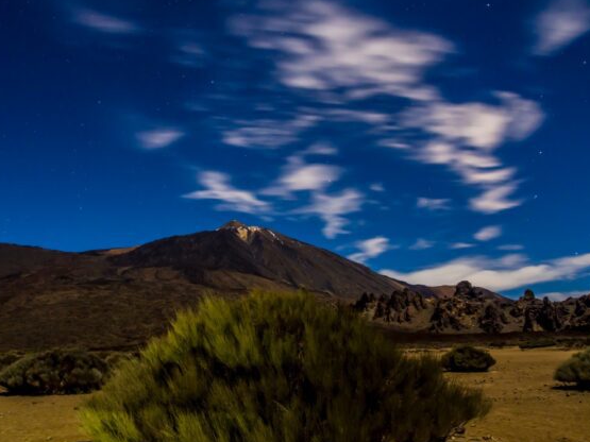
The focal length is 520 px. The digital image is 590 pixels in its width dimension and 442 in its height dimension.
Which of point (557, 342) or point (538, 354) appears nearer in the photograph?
point (538, 354)

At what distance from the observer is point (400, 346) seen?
618 cm

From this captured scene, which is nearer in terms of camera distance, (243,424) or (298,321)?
(243,424)

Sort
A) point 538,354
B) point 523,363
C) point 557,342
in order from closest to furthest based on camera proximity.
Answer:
point 523,363 → point 538,354 → point 557,342

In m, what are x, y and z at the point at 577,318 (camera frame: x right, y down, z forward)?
(42.22, 14.60, 78.95)

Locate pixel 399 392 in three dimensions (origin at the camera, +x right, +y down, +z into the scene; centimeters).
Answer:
(107, 177, 537)

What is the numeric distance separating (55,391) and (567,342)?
1891 inches

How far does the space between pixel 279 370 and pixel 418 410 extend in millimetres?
1435

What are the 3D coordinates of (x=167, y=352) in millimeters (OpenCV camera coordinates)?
(-1494, 1541, 6024)

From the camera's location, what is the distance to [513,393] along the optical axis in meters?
15.6

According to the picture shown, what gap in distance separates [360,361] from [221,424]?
1537 millimetres

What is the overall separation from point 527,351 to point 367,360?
4242 centimetres

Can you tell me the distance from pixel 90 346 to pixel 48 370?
218ft

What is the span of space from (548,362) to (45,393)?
2455 centimetres

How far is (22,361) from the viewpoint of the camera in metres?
18.0

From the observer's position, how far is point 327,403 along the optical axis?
15.6ft

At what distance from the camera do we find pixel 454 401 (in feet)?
18.6

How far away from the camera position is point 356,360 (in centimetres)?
537

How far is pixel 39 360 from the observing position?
18.3 metres

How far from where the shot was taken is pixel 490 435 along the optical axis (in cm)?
862

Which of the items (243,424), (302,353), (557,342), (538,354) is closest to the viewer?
(243,424)

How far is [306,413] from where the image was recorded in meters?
4.71

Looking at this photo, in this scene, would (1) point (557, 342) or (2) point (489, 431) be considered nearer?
(2) point (489, 431)
